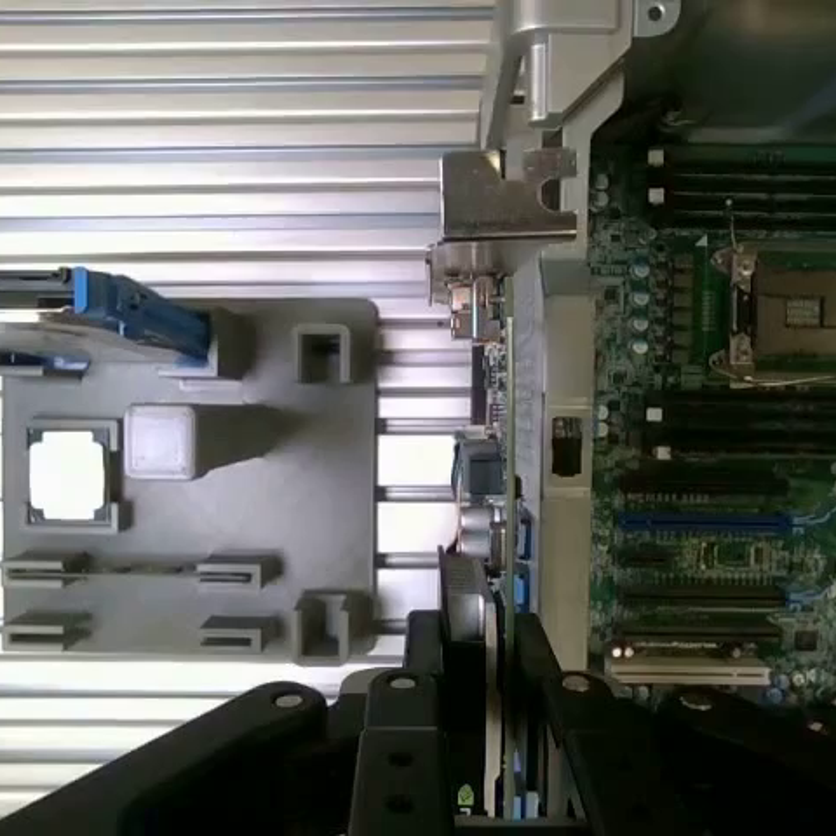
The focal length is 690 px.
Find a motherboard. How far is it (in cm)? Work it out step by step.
Pixel: (789, 443)
Edges: (784, 148), (784, 706)
Size in pixels = 706 - 148 = 558 px
True size ≈ 30.6 cm
Distance = focal length × true size / size in pixels = 690 × 30.6 / 558 = 37.8 cm
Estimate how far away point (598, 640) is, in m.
0.382
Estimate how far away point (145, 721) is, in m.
0.410
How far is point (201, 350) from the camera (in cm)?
35.8
